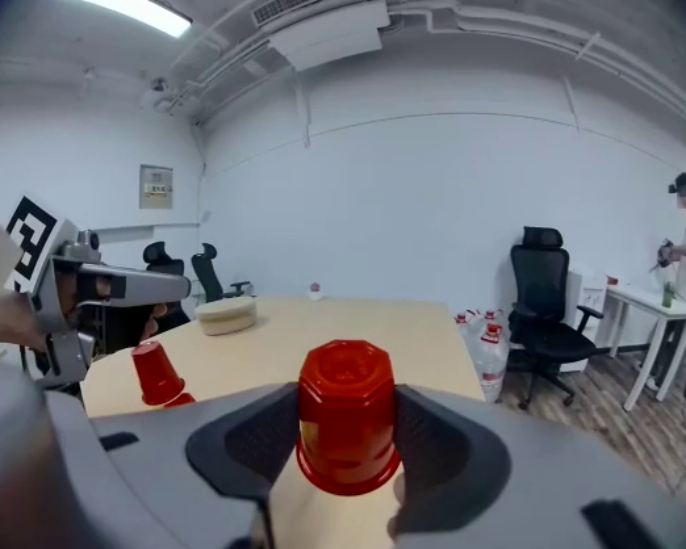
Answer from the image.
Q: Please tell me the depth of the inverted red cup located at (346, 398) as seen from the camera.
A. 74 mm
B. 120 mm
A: A.
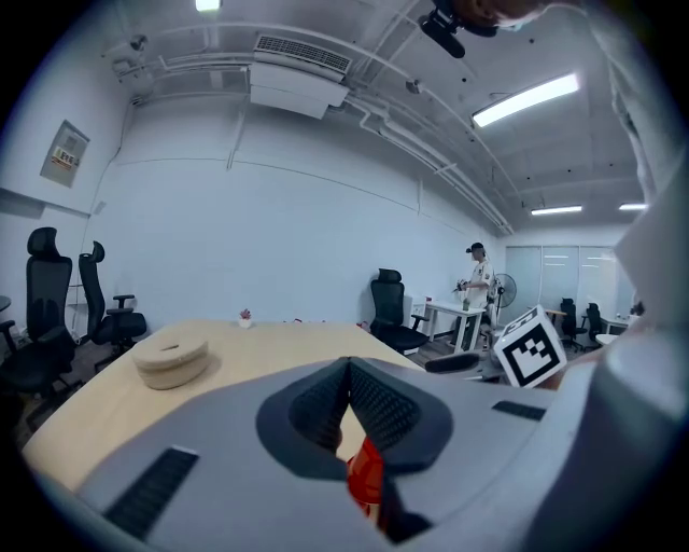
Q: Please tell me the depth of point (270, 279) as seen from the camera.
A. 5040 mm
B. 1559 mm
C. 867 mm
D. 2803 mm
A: B.
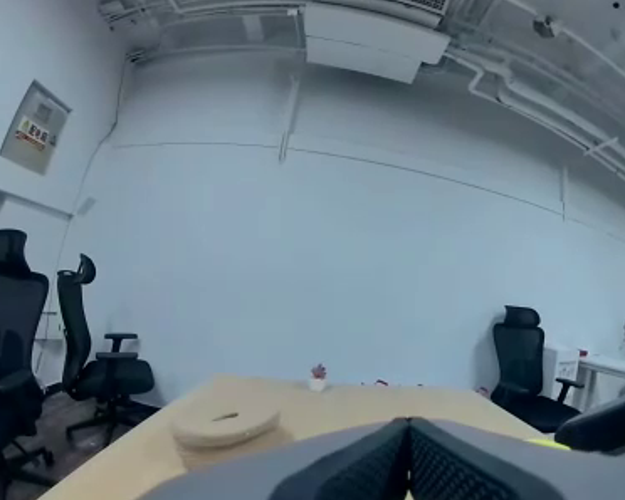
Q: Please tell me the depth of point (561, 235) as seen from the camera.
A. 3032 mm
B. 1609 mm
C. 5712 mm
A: B.
